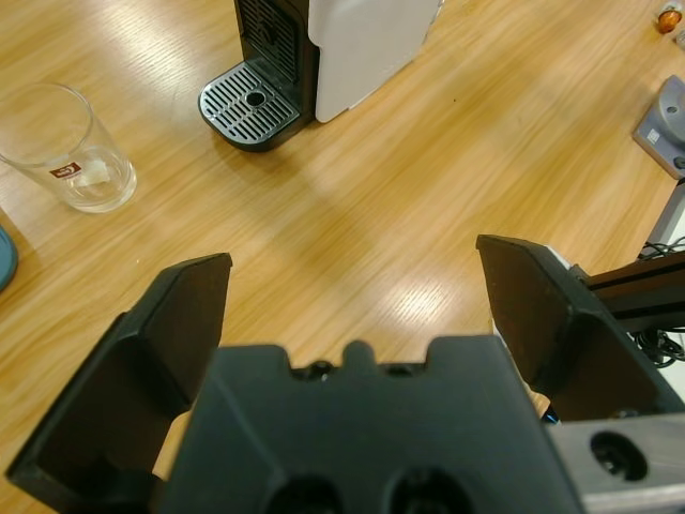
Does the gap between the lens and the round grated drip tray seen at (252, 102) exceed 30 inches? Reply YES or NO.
NO.
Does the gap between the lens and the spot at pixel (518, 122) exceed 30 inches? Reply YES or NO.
NO.
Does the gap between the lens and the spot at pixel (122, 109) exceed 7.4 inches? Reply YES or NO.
YES.
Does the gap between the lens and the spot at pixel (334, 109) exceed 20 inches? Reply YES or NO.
NO.
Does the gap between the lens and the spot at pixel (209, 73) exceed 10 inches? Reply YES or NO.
YES.
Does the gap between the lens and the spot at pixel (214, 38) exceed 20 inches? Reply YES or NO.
NO.
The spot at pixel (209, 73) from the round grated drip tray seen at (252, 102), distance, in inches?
3.1 inches.
